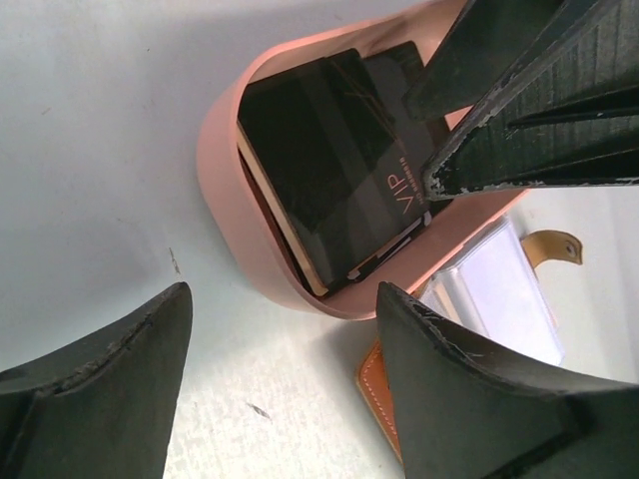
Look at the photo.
(1) Estimate how far the spot at (140, 429) lies from the spot at (440, 400) in the physical scene. (Unit: inches)
Solution: The actual distance between the spot at (440, 400) and the spot at (140, 429) is close to 2.6 inches.
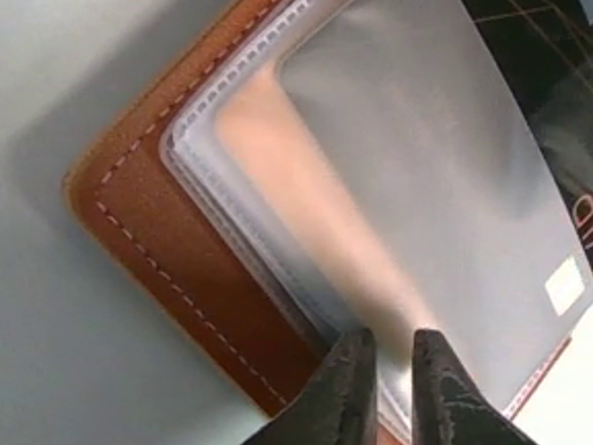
(2) Estimate how far the spot at (241, 297) lies from the spot at (462, 1) in the physical scene. (Unit: inches)
Solution: The actual distance between the spot at (462, 1) and the spot at (241, 297) is close to 2.3 inches.
